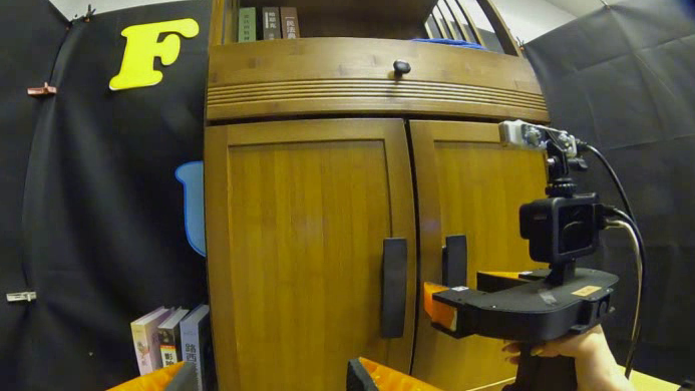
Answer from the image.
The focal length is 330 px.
In terms of distance from the camera, does the surface at x=184, y=71 exceed the surface at x=509, y=244?
Answer: Yes
Give the depth of the shoe cabinet at x=373, y=187 relative to the camera.
Answer: Around 40.9 cm
depth of the surface at x=418, y=8
Answer: Around 78.1 cm
i need the depth for the surface at x=182, y=356
Answer: Around 45.9 cm
